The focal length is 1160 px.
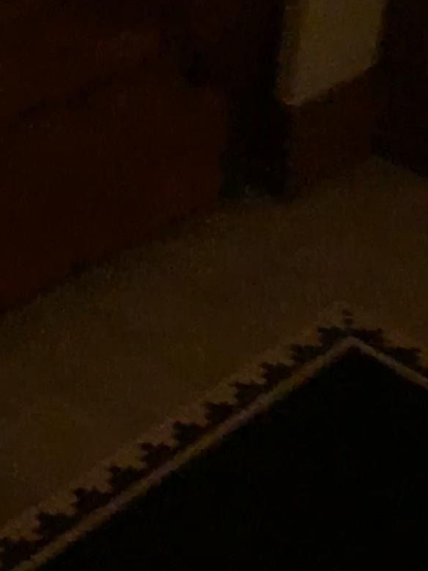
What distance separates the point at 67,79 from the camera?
6.90 feet

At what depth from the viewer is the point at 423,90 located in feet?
8.92

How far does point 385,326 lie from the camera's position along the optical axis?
2327 mm

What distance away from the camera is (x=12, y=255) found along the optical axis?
7.19ft

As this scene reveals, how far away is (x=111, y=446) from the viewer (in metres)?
2.00

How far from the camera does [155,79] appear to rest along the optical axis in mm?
2282

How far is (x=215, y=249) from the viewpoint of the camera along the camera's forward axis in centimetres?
250
